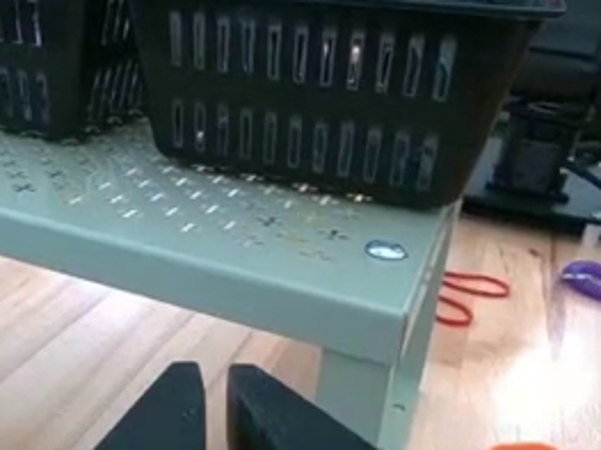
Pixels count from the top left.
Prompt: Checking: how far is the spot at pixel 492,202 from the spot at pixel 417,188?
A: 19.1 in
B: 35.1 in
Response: A: 19.1 in

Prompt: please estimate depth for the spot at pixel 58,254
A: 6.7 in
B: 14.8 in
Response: A: 6.7 in

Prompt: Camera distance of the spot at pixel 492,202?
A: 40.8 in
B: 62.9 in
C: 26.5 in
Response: C: 26.5 in

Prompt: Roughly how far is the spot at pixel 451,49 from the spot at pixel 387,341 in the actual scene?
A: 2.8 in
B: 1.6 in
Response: A: 2.8 in

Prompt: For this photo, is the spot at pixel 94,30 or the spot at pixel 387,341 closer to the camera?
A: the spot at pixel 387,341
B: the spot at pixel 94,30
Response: A: the spot at pixel 387,341

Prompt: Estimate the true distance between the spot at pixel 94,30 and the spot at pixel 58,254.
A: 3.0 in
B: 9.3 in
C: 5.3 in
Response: A: 3.0 in

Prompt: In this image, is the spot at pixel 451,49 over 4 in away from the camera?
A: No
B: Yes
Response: B: Yes

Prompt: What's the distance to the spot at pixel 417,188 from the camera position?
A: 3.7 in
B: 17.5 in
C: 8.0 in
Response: C: 8.0 in

